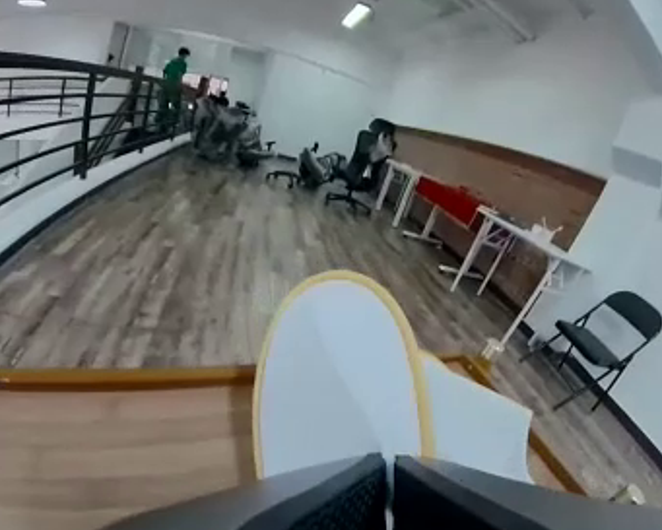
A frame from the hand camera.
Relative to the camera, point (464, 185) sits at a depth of 3.34m.
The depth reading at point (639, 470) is 0.84m.
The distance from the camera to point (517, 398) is 1.26m.
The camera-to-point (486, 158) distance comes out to 3.04m.
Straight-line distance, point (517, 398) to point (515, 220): 1.48m.
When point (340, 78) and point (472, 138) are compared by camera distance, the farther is point (340, 78).
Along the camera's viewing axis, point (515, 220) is 2.10m out.
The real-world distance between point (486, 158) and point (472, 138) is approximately 0.34m.
